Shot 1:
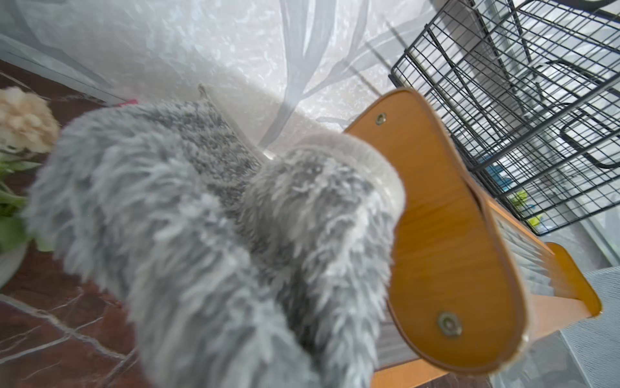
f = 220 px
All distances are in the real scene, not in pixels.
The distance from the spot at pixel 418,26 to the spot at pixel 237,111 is 11.8 in.
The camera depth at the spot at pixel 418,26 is 12.1 in.
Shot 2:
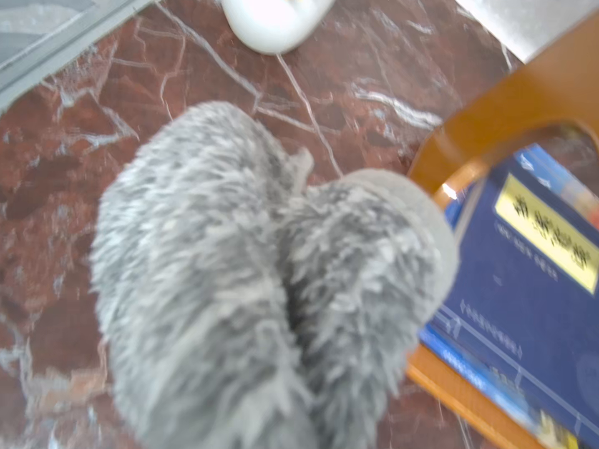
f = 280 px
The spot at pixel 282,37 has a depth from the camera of 8.2 in.
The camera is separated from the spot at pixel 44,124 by 6.4 in.
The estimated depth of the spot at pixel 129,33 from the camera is 7.7 in.
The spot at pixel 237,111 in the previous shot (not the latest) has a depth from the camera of 14.7 in.
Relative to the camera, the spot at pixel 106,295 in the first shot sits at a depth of 9.0 in.
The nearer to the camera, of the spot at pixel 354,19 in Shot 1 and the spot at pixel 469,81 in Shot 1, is the spot at pixel 354,19 in Shot 1.
